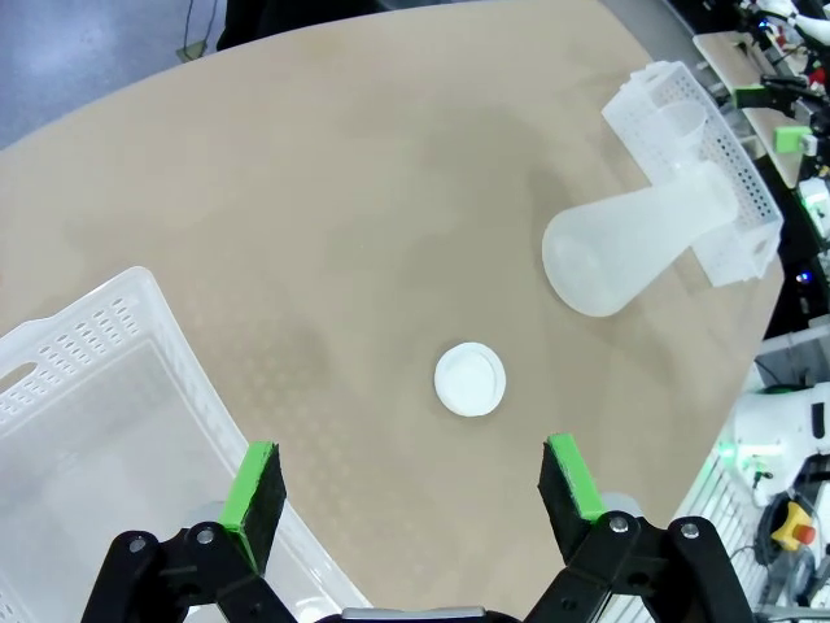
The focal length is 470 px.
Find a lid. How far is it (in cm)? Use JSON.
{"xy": [470, 379], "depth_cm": 33.7}
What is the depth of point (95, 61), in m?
1.052
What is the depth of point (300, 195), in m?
0.329
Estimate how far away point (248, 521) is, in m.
0.101
